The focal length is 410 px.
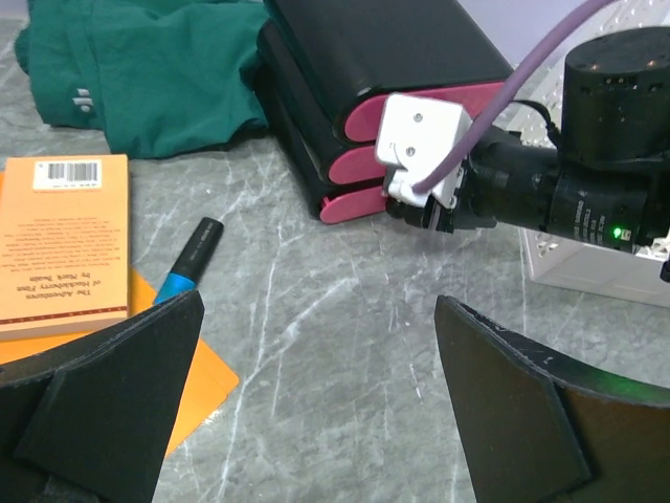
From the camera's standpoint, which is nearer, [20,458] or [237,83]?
[20,458]

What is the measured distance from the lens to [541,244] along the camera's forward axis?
487 millimetres

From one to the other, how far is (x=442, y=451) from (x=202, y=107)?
43.3 centimetres

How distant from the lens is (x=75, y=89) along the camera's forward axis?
16.58 inches

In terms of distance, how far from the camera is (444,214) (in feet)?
0.95

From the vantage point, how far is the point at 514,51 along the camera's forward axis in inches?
27.69

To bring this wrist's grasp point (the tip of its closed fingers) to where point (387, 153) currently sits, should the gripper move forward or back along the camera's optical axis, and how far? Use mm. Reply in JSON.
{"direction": "forward", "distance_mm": 91}

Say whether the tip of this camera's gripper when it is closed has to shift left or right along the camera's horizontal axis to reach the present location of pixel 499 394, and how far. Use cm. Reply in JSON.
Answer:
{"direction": "right", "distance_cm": 4.3}

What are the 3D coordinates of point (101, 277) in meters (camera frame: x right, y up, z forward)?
(-0.203, -0.020, 0.356)

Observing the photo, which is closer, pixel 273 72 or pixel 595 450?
pixel 595 450

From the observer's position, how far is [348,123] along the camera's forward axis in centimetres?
32.8

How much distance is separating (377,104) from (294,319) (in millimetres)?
211

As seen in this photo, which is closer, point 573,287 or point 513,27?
point 573,287

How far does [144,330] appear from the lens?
10.6 centimetres

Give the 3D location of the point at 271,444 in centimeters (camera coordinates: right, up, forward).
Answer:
(-5.2, -16.1, 34.4)

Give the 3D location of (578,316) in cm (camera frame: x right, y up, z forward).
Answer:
(29.1, -7.5, 48.3)

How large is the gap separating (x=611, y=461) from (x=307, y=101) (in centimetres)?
36.8

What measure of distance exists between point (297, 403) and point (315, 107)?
0.27m

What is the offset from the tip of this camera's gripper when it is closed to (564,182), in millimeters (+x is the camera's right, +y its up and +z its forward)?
(146, 61, 97)

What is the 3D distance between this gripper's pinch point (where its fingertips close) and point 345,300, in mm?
278

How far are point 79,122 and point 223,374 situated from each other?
0.32 metres

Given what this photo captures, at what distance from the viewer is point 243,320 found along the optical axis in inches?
15.34

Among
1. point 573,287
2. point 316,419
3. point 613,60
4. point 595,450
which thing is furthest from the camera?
point 573,287

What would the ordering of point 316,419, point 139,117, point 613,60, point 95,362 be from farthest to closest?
point 139,117
point 316,419
point 613,60
point 95,362

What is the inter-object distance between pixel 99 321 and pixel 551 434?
35.9 cm

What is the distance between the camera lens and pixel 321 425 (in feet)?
1.18

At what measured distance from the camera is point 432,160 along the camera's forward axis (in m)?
0.23
